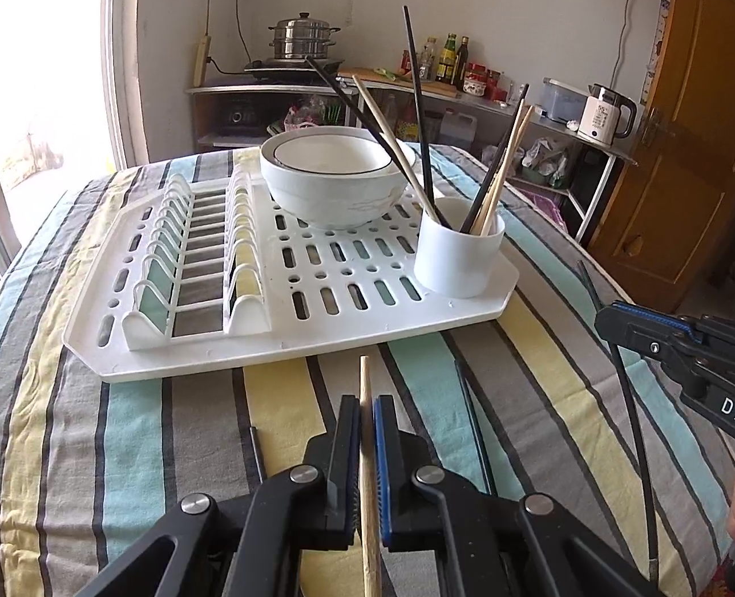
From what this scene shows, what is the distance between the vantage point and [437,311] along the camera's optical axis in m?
0.270

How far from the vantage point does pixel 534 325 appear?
29.0cm

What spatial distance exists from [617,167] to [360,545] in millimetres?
1612

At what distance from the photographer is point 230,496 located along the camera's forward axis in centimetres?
15.9

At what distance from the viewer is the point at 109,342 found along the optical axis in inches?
8.16

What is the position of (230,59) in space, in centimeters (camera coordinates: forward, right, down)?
(131.3, -65.7, -116.6)

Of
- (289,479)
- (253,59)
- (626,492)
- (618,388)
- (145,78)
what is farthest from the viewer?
(253,59)

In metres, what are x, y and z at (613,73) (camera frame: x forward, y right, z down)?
(1.125, 1.191, -1.124)

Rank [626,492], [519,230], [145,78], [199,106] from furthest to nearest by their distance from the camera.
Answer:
[199,106] > [145,78] > [519,230] > [626,492]

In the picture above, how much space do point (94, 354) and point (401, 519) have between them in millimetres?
242

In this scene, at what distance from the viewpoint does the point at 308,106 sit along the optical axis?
4.098ft

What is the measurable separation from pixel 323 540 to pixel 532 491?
173mm

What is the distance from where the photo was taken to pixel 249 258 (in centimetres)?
26.4

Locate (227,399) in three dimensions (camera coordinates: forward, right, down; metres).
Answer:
(0.205, -0.089, 0.064)

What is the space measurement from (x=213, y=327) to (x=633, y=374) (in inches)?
14.52

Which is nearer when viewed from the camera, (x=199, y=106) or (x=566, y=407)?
(x=566, y=407)

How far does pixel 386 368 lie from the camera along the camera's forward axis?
0.238 m

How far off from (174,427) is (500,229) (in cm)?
27.9

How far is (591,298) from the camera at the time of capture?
0.332 m

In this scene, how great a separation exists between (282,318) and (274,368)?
4.0 cm

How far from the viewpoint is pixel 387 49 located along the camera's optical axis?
1.352m

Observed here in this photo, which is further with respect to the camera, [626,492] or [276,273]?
[276,273]

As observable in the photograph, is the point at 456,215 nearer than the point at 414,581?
No
